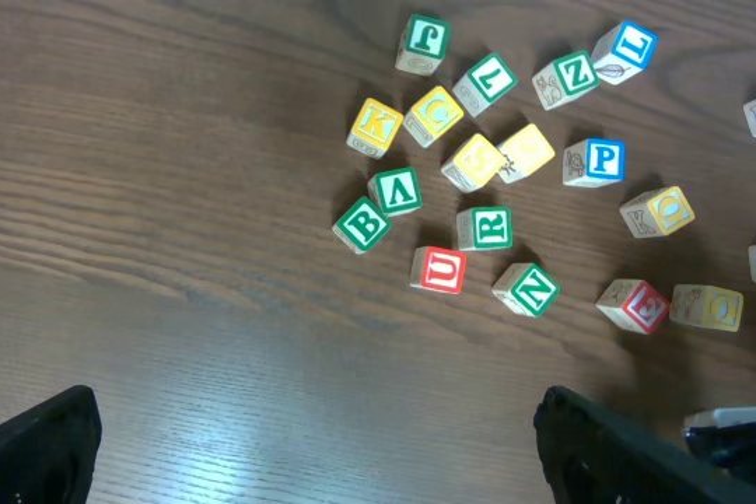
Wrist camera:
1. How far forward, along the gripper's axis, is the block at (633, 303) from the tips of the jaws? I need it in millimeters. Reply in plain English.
Depth-wise, along the approach, the block at (633, 303) lies in front of the fingers by 215 mm.
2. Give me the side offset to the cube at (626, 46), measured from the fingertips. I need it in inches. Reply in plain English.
Centering the tool tip on the cube at (626, 46) calls for a sideways translation of 9.5 in right.
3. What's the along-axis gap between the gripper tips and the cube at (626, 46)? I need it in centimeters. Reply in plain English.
The along-axis distance from the fingertips to the cube at (626, 46) works out to 31.1 cm.
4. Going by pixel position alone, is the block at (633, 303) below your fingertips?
No.
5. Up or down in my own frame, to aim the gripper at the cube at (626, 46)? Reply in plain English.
In gripper coordinates, pointing straight at the cube at (626, 46) requires the gripper to move up.
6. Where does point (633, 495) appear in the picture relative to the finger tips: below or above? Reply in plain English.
In the picture, point (633, 495) is below the finger tips.
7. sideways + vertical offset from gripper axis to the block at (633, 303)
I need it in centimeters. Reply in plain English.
In the gripper's own frame, pointing the fingers straight at the block at (633, 303) calls for a shift of 23.8 cm right and 10.9 cm down.
